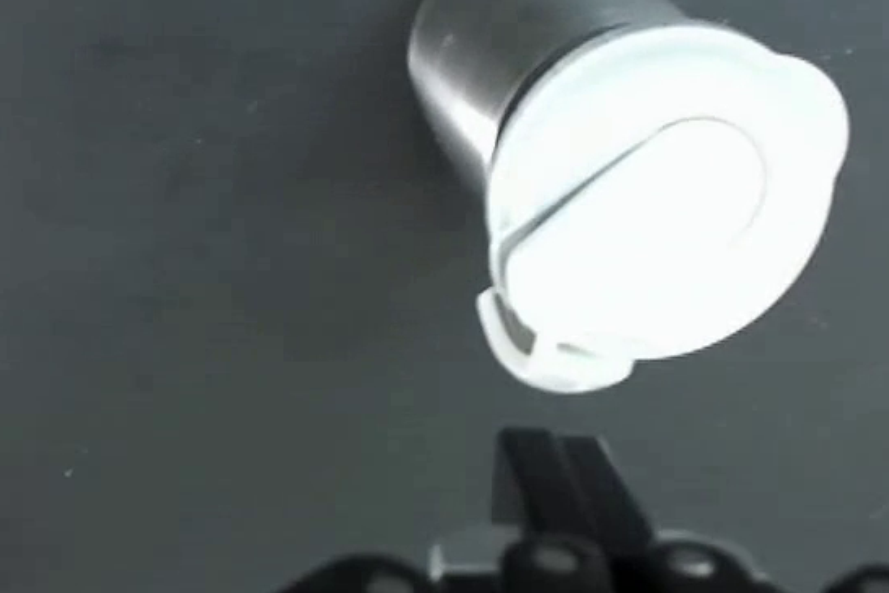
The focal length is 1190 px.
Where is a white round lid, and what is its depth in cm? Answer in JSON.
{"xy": [671, 149], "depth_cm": 29.3}
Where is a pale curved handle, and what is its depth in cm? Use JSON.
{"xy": [556, 368], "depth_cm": 34.8}
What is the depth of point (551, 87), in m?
0.29
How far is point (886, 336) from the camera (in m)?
0.59
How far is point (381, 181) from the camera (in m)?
0.54
